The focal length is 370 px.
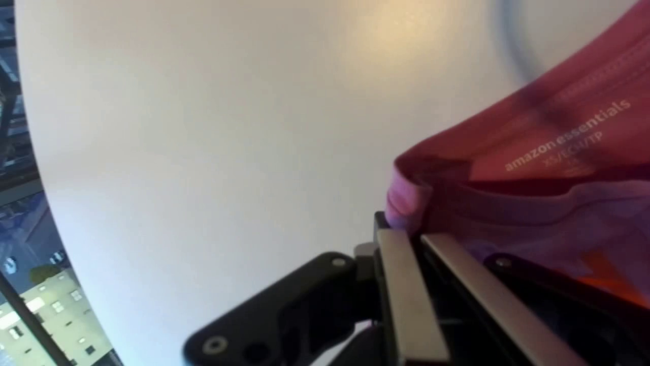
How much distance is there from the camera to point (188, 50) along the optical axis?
0.22 meters

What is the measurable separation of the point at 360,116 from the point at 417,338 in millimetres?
126

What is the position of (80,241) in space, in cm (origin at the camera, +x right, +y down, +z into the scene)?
(-28.2, 6.5, 42.7)

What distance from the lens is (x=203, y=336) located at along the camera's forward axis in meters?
0.08

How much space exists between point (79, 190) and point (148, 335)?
0.626 ft

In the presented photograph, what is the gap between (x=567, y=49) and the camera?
13.1 cm

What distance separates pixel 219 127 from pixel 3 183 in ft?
5.82

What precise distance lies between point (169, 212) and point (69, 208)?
178mm

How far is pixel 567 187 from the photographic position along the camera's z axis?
0.449ft

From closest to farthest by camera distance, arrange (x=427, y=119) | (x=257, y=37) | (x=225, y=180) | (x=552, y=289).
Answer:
(x=552, y=289) → (x=427, y=119) → (x=257, y=37) → (x=225, y=180)

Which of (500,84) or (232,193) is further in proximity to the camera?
(232,193)

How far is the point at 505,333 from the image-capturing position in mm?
82

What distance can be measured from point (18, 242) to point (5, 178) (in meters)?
3.44

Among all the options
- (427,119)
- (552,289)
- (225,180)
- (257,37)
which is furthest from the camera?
(225,180)

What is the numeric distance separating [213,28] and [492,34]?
0.14 m

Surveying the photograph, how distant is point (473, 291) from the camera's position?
0.10 m

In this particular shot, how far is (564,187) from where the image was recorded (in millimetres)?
137

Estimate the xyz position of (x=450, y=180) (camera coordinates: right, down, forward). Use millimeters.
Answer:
(49, -2, 147)

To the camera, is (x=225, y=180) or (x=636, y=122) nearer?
(x=636, y=122)

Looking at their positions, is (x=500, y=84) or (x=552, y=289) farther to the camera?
(x=500, y=84)

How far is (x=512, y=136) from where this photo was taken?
137 mm

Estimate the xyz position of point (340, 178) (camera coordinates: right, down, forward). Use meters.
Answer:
(0.007, -0.004, 0.206)

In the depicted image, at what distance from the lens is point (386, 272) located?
0.10 m
